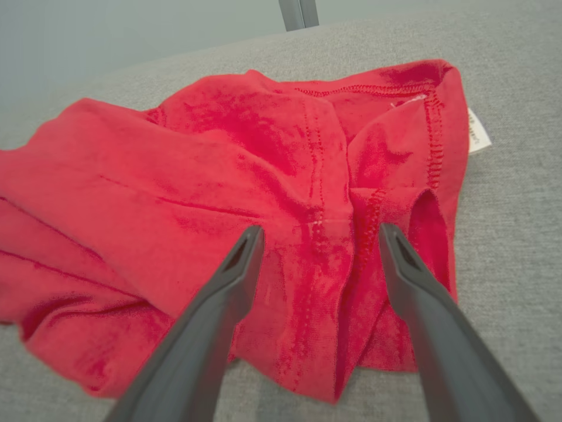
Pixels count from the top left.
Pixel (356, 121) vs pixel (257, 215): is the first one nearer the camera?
No.

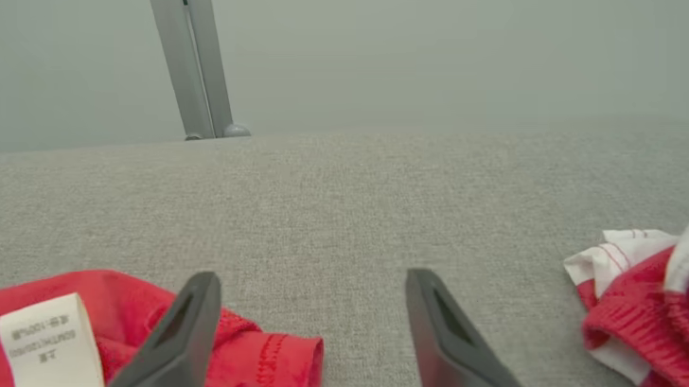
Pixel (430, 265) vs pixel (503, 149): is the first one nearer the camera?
Yes.

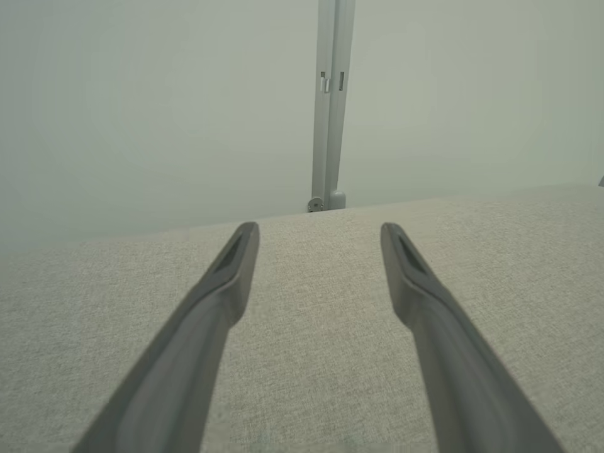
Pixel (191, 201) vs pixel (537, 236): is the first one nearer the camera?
No.

